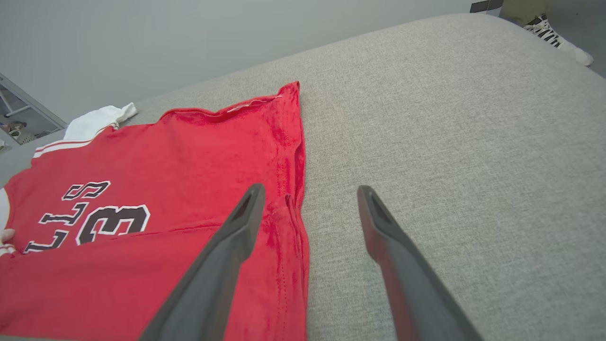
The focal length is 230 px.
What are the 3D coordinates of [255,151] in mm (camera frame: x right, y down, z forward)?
(-45, -18, 229)

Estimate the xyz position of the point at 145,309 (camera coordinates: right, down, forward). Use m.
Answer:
(-0.115, 0.103, 0.167)

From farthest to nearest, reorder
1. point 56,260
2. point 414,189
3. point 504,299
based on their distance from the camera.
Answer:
point 56,260, point 414,189, point 504,299

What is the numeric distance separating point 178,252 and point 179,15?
50.5 cm

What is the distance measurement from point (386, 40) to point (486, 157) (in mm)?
225

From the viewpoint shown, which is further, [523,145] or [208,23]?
[208,23]

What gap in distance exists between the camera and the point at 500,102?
0.679ft

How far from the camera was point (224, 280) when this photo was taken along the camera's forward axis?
66mm

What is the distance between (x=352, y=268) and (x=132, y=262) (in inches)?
7.04

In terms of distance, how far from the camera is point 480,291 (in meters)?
0.131

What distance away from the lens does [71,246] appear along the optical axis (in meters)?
0.214

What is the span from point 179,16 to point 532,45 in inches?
23.35

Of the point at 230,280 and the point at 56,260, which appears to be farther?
the point at 56,260

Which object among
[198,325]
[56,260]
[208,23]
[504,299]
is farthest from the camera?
[208,23]

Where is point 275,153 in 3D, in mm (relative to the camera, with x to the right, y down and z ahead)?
(-25, -15, 221)

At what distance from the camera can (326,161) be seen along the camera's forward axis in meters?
0.205

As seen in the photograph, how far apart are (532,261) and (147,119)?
16.97 inches

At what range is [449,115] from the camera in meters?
0.208

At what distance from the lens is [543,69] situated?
22.7 cm

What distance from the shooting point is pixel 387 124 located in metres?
0.216

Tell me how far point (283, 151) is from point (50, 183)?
0.316 m

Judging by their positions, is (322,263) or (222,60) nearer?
(322,263)

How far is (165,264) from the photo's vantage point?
18.2 centimetres
